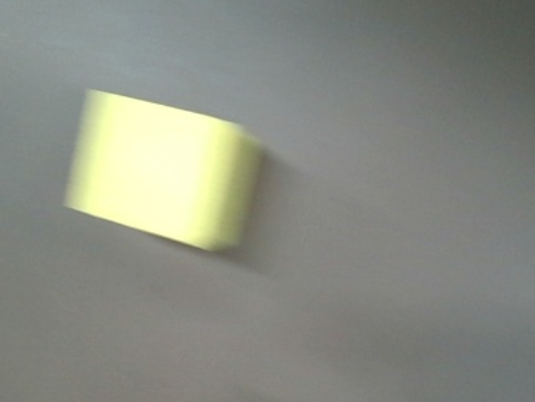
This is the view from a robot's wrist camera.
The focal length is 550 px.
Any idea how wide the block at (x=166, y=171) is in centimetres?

About 5.9 centimetres

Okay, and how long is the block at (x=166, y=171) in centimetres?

About 11.2 centimetres

